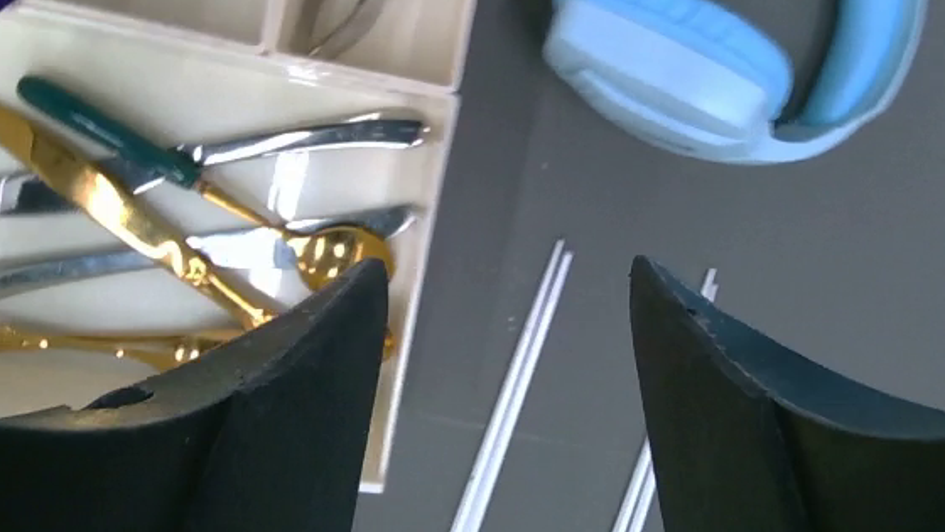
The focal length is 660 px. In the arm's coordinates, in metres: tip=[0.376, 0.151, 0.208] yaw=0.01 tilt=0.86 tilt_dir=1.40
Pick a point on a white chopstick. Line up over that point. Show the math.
White chopstick: at (530, 343)
Where the gripper would land: (438, 209)
Gap right in the picture: about 0.052 m
Gap up in the picture: about -0.075 m
Picture right, in the arm's axes = (cos(yaw), sin(yaw)) = (cos(0.01), sin(0.01)) = (1.000, 0.010)
Picture up, in the arm's axes = (-sin(yaw), cos(yaw)) = (-0.010, 1.000)
Move = gap right * picture right + gap up * picture up = 0.052 * (1.000, 0.010) + (-0.075) * (-0.010, 1.000) = (0.053, -0.074) m
Goal = tip + move = (0.376, 0.151) + (0.053, -0.074) = (0.429, 0.077) m
Length of the move = sqrt(0.053^2 + (-0.074)^2) = 0.091 m
Already lined up (within 0.02 m)? 0.091 >= 0.02, so no
